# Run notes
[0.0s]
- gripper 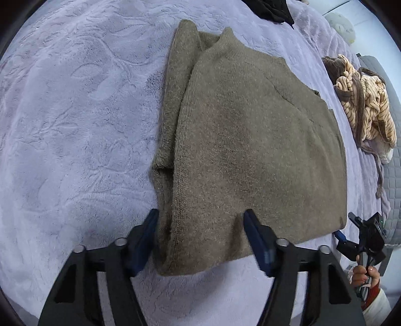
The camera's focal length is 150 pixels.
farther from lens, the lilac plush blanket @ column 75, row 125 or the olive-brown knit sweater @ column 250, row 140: The olive-brown knit sweater
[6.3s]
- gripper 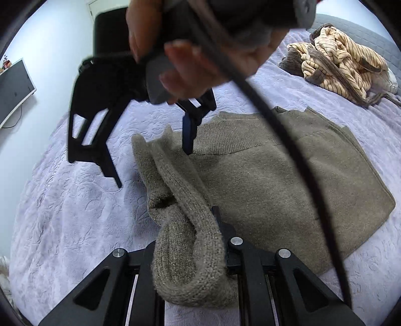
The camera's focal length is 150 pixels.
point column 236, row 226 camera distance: 166 millimeters
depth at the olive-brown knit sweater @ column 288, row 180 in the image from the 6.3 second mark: 194 millimeters
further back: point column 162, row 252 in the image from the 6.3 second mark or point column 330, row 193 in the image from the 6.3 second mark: Point column 330, row 193 in the image from the 6.3 second mark
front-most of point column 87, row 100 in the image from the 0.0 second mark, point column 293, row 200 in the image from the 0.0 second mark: Point column 87, row 100 in the image from the 0.0 second mark
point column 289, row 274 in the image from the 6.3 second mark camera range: 52 millimeters
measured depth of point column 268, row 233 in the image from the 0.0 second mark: 86 millimeters
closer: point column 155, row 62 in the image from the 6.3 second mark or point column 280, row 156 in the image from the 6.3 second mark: Point column 155, row 62 in the image from the 6.3 second mark
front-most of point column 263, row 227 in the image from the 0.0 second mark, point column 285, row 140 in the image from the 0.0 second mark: Point column 263, row 227 in the image from the 0.0 second mark
